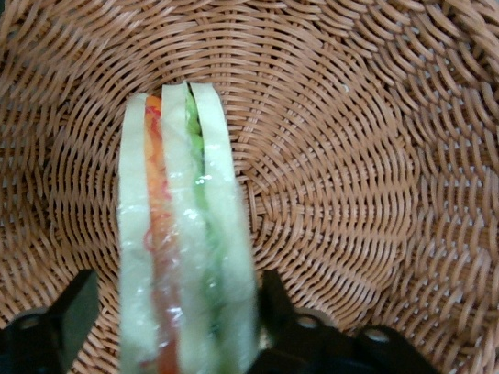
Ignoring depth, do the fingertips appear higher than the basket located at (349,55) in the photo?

No.

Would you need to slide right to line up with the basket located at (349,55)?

yes

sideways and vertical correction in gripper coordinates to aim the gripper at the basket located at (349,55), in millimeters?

87 mm to the right, then 107 mm up.

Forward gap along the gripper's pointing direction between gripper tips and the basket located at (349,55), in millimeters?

Roughly 43 mm.

